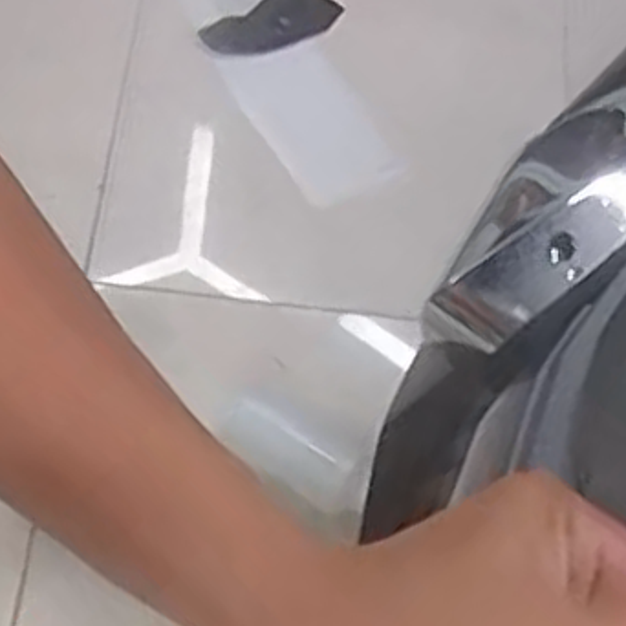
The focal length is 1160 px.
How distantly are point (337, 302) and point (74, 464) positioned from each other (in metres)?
1.19

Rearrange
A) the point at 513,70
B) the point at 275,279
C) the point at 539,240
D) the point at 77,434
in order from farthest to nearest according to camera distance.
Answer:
the point at 513,70, the point at 275,279, the point at 539,240, the point at 77,434

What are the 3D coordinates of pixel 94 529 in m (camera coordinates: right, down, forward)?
(-0.066, 0.065, 0.349)

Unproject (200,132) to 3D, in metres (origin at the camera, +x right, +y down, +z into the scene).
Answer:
(-0.154, -0.246, 1.565)

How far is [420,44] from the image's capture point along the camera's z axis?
74.08 inches

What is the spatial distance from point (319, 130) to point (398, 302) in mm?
255

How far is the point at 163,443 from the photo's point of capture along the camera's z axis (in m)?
0.35

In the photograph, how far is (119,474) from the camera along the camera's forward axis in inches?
13.57

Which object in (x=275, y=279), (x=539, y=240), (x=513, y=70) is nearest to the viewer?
(x=539, y=240)

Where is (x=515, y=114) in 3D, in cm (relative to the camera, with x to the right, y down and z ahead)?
(29.9, -29.4, 171.2)

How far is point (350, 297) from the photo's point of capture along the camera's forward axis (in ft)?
5.05

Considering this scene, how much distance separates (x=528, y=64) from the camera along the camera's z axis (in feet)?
5.70

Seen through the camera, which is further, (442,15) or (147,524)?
(442,15)

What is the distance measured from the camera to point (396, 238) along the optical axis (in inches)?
63.14

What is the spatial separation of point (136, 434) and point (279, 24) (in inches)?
52.60

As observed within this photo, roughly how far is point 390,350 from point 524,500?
1147 mm

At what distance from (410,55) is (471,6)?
0.12 meters

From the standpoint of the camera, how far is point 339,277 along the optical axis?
60.69 inches

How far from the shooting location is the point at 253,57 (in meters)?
1.59

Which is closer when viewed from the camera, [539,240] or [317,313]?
[539,240]

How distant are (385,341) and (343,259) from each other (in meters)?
0.14

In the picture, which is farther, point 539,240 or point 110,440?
point 539,240

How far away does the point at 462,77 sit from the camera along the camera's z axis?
1.81m
